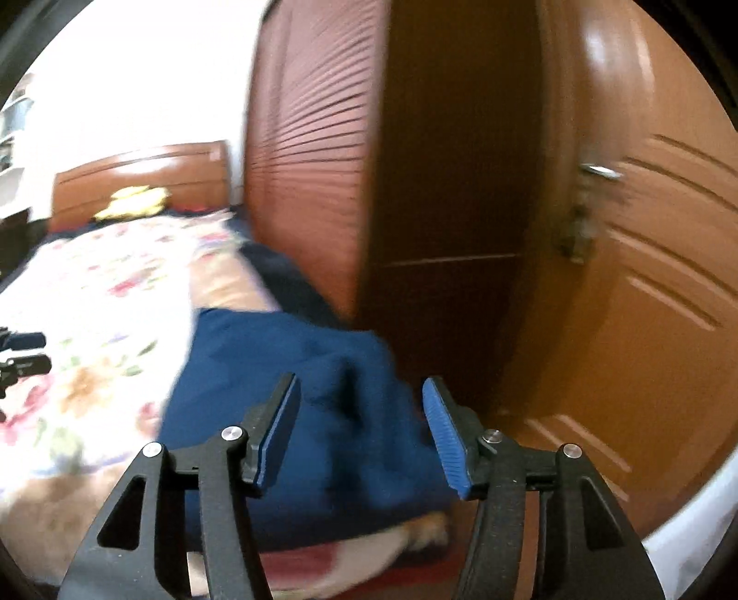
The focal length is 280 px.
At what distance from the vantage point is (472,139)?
18.00 inches

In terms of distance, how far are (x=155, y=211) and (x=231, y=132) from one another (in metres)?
0.816

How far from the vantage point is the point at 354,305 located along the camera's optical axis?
512mm

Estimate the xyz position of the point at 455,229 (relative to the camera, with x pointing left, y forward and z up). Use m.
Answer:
(-0.189, 0.534, 0.153)

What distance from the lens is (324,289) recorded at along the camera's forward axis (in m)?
0.624

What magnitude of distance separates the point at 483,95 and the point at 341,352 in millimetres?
562

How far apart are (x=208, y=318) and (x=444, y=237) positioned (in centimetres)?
44.3

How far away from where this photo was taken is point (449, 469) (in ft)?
0.247

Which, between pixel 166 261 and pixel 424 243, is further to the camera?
pixel 166 261

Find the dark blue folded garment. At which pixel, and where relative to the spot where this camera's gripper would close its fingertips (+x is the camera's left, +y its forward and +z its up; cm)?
(319,431), offset (3.0, 5.6, -5.2)

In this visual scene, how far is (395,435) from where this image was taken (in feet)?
0.656

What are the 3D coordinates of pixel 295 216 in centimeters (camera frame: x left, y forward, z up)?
(17.8, 73.5, 24.4)

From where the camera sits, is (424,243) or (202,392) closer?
(202,392)

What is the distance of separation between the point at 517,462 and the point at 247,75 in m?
2.400

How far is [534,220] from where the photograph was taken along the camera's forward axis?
661 mm

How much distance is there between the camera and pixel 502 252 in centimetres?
65.2

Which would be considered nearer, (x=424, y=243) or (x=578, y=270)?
(x=424, y=243)

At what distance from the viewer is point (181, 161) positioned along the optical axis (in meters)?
1.470
